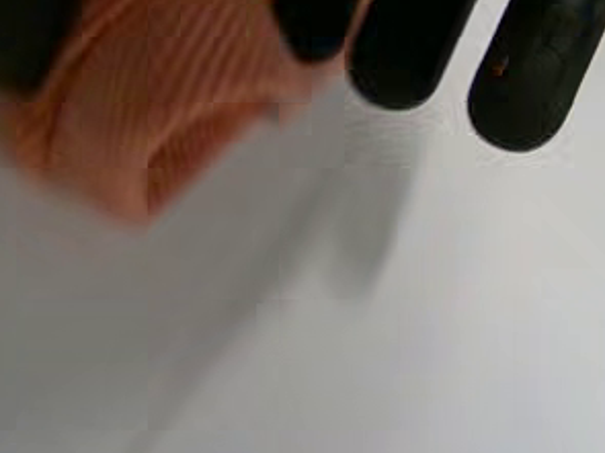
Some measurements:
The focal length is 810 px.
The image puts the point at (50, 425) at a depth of eleven centimetres.
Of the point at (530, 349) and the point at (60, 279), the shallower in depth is the point at (60, 279).
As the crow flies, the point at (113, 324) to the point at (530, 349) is ten centimetres.
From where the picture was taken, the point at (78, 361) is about eleven centimetres away.
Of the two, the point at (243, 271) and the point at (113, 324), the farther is the point at (243, 271).
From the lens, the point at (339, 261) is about sixteen centimetres away.
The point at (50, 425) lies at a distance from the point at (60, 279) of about two centimetres.
